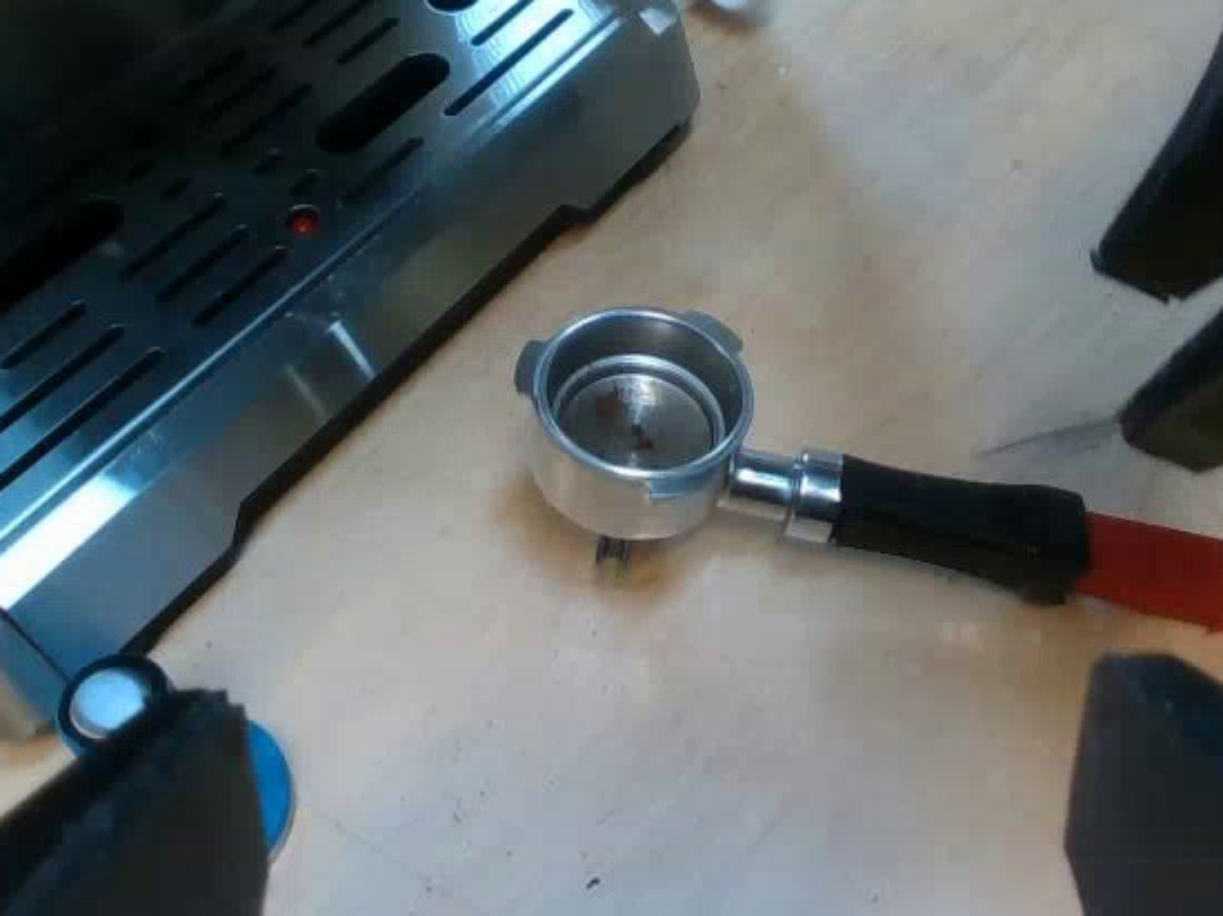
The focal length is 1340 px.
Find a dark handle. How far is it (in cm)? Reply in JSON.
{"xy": [1017, 536], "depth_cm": 37.3}
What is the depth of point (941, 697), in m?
0.375
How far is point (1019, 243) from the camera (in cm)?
47.8
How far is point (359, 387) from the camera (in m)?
0.410
